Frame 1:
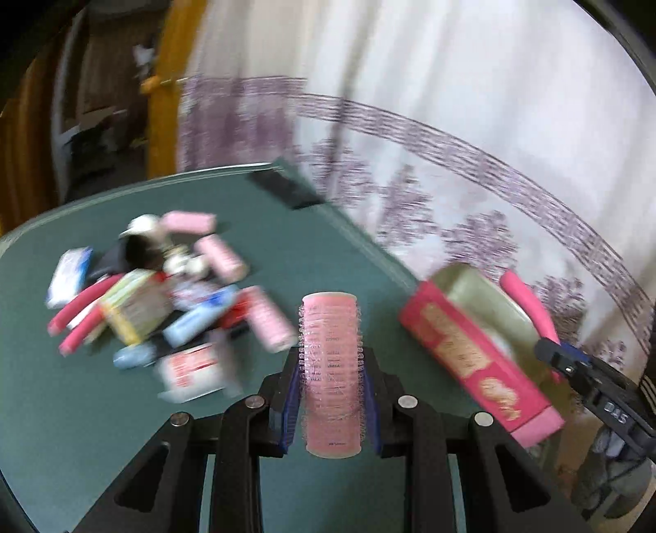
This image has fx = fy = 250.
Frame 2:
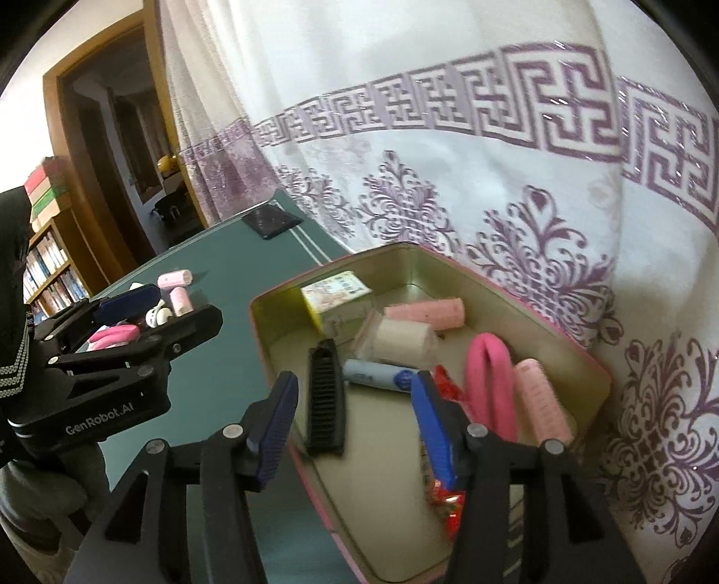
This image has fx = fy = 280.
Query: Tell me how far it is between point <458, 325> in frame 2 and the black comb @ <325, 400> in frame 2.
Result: 13.3 cm
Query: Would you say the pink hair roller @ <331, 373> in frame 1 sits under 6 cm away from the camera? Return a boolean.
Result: false
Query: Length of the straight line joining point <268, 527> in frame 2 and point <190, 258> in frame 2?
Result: 52.6 cm
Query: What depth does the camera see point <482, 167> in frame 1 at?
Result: 26.2 cm
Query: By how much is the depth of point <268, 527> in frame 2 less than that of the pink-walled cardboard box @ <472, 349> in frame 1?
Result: 6.9 cm
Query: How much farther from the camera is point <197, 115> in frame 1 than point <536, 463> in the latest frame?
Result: 37.8 cm
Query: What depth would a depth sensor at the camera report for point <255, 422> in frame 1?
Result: 7.0 cm
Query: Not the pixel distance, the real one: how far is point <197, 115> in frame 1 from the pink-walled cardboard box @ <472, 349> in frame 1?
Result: 69.3 cm
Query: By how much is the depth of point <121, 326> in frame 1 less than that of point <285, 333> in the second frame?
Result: 11.1 cm
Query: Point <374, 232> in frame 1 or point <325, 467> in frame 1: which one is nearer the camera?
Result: point <325, 467> in frame 1
